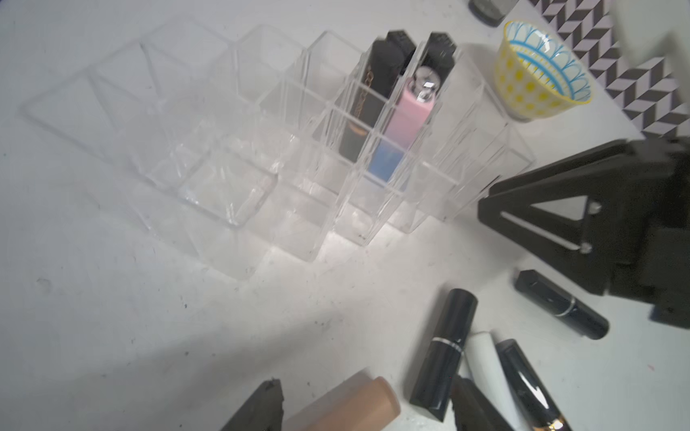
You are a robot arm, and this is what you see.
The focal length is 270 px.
**Along the viewing direction, how far away is point (95, 223)?
Options: 69.2 cm | 33.1 cm | 15.8 cm**
15.8 cm

**What is the Euclidean distance between point (231, 286) and the tan lipstick at (338, 420)?
Options: 9.0 cm | 16.8 cm**
9.0 cm

**From where this photo was taken, how far away is the tan lipstick at (338, 420)?
Options: 6.5 cm | 13.2 cm**
13.2 cm

**What is the true 3D distance from point (95, 223) to point (529, 144)?
Options: 41.8 cm | 20.9 cm**
41.8 cm

**Which of point (231, 286) and point (41, 48) is at the greater distance from the camera?
Options: point (231, 286) | point (41, 48)**
point (41, 48)

